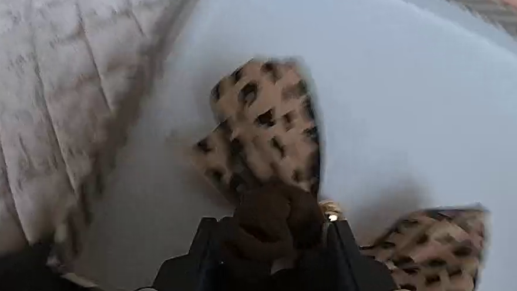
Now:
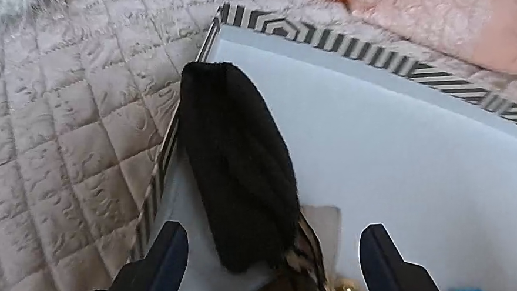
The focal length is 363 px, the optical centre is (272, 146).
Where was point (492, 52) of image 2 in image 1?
out of view
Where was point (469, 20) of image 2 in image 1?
out of view
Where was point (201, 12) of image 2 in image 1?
out of view
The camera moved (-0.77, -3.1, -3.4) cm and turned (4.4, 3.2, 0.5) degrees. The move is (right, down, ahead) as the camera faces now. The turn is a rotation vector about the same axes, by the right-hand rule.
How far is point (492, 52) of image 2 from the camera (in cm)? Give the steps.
Match in image 1: out of view, so can't triangulate
Estimated depth: about 31.4 cm
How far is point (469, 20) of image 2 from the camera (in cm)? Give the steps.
Match in image 1: out of view, so can't triangulate
Estimated depth: about 30.5 cm
